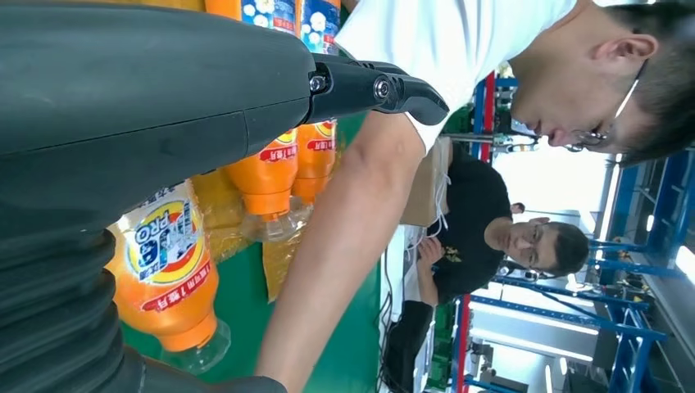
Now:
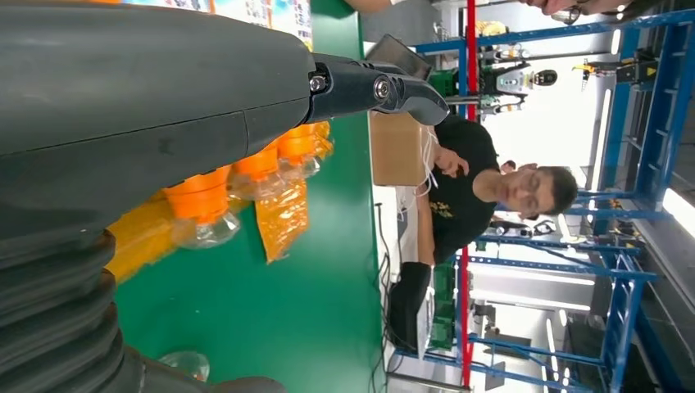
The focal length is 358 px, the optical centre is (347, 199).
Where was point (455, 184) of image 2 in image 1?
[465, 228]
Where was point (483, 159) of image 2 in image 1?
[496, 206]
